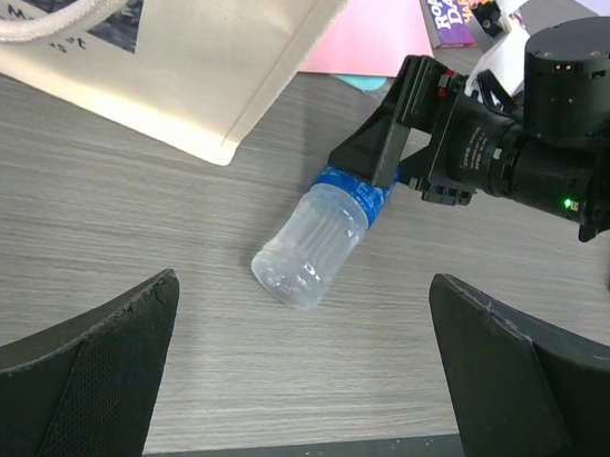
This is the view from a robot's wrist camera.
(1) Less than 0.21 m between the lens and pixel [517, 192]?
Solution: No.
(2) Tell me the distance from the camera to pixel [584, 313]. Measure in metres. No need to be exact.
Solution: 0.57 m.
(3) From where this photo was taken, how far away is pixel [376, 12]? Measure in metres. No need to be exact.
Solution: 0.52 m.
(4) Give me the depth of pixel [139, 370]. Measure in metres. No need to be exact.
Solution: 0.12 m.
